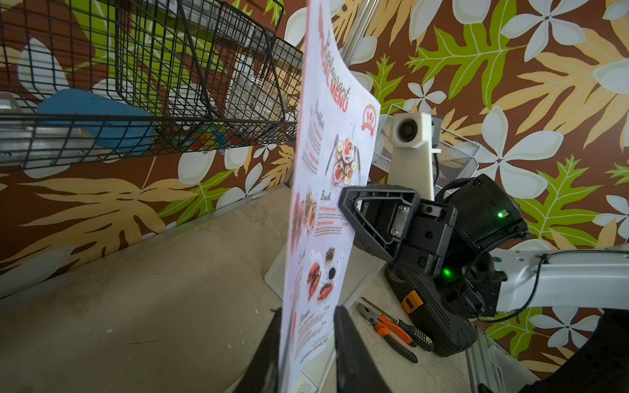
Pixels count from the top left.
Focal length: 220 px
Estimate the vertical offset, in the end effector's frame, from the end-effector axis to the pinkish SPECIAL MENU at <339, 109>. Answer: up: 2.8 inches
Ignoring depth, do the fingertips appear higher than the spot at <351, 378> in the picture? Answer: yes
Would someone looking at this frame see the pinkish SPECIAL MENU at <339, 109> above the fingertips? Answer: yes
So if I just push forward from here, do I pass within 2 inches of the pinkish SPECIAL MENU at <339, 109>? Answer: no
